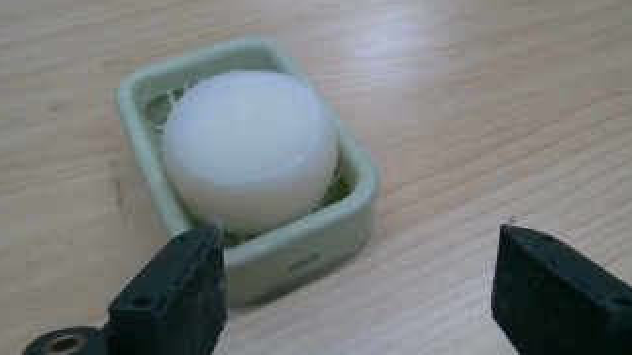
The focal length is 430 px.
The physical width of the round white soap bar comes out to 0.06 metres.
The image puts the green soap dish at a depth of 0.16 metres.
The camera sees the round white soap bar at a depth of 0.15 metres.
